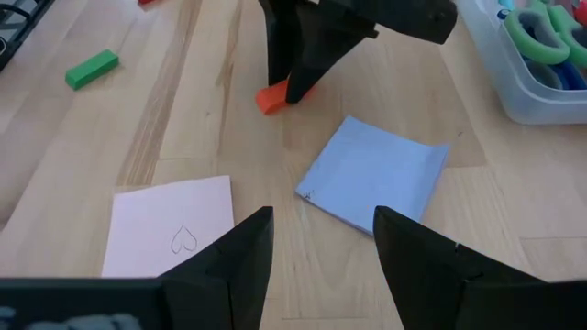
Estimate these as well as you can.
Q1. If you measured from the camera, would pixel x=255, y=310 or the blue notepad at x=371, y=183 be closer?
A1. pixel x=255, y=310

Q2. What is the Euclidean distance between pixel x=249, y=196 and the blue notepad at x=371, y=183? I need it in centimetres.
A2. 8.1 centimetres

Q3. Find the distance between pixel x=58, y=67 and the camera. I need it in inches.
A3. 11.2 inches

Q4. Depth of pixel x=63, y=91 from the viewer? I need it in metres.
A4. 0.266 metres

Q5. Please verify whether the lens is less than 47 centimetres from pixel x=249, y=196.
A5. yes

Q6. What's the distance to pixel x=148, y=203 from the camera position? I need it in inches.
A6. 7.4 inches

